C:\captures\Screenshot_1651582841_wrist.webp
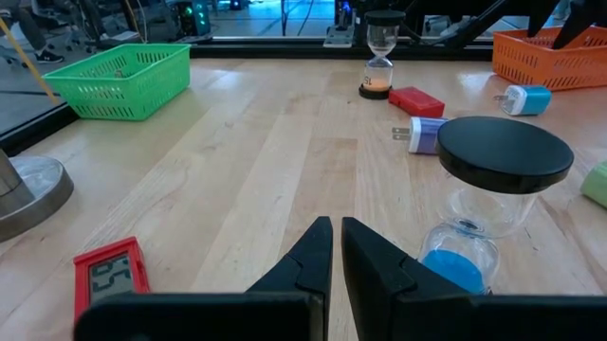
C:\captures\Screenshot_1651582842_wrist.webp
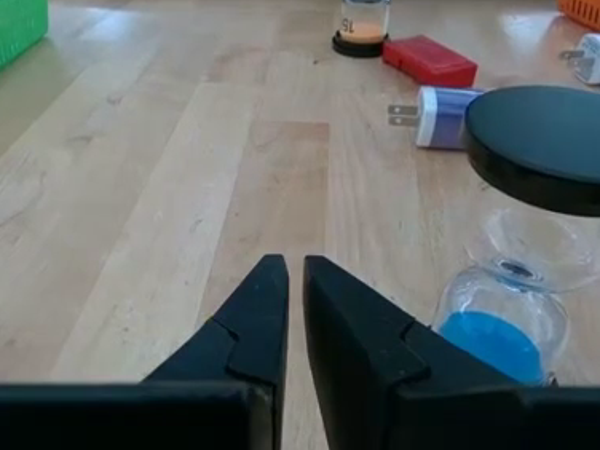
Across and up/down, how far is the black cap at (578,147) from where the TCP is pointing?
right: 6.2 cm, then up: 2.5 cm

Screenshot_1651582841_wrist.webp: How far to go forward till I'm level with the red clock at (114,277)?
about 4.8 cm

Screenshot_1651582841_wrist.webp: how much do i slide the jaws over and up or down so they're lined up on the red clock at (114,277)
left: 12.1 cm, then down: 6.1 cm

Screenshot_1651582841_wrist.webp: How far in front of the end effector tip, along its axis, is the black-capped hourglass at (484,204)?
about 1.5 cm

